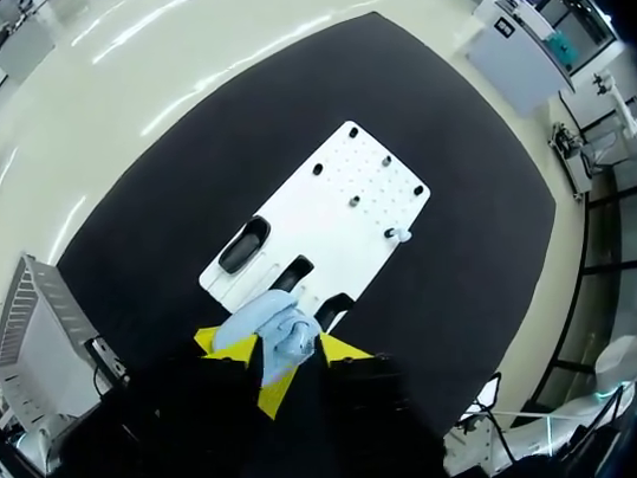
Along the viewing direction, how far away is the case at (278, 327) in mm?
108
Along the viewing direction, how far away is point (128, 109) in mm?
296
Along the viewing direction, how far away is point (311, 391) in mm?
268
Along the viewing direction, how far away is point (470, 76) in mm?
571
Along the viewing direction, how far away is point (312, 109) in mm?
331
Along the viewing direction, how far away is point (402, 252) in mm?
318
